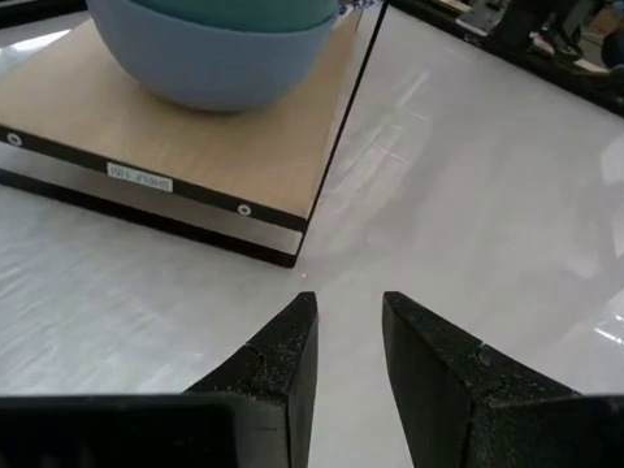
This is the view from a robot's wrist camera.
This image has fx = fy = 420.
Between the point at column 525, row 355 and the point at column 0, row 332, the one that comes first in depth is the point at column 0, row 332.
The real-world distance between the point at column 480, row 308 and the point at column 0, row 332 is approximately 28cm.
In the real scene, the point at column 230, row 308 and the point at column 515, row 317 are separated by 20cm, point to point.
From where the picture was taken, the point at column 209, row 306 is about 24cm away.
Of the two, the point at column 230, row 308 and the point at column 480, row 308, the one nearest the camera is the point at column 230, row 308.
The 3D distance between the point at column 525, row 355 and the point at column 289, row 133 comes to 22cm.
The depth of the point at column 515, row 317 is 30cm.
